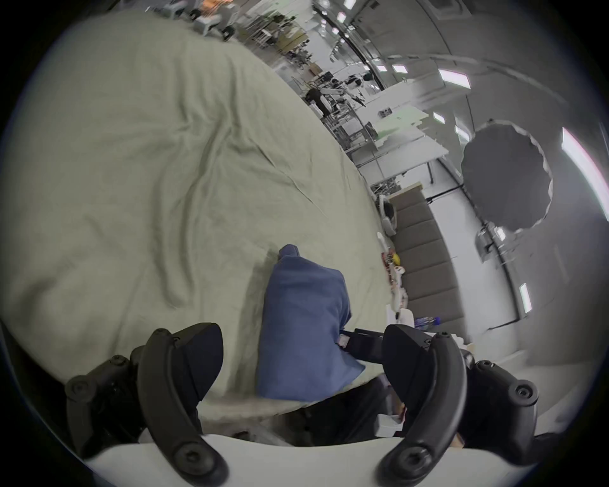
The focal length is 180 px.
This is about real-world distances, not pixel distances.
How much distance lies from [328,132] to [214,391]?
1.048 metres

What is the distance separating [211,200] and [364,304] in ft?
1.364

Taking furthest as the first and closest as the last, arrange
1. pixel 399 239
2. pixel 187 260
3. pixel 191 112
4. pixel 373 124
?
pixel 373 124 > pixel 399 239 > pixel 191 112 > pixel 187 260

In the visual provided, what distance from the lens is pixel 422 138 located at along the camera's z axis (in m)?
2.607

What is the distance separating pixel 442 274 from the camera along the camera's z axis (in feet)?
2.608

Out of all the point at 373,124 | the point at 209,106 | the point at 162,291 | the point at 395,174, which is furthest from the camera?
the point at 373,124

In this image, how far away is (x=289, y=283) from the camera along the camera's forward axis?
189mm

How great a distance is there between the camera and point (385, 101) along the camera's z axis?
4.044 meters

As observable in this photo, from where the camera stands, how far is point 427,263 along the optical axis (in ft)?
2.898

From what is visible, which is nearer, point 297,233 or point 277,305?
point 277,305

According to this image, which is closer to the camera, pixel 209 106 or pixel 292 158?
pixel 209 106

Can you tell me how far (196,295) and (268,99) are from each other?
1.748 feet

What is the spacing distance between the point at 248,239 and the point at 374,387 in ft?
1.611

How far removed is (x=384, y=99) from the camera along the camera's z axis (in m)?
3.986

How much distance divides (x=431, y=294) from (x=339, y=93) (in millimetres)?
4097

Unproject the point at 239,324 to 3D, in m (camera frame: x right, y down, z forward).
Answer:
(-0.063, 0.078, 0.157)

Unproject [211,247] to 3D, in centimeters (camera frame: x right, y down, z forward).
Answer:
(-9.0, 0.3, 16.0)

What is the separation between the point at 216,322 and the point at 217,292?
0.028m

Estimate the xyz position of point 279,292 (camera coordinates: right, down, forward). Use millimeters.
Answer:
(-26, 51, 185)

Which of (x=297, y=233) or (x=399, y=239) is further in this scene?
(x=399, y=239)

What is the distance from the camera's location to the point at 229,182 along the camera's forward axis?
0.673 ft

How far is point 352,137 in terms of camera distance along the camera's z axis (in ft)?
13.913

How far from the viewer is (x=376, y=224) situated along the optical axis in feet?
2.975
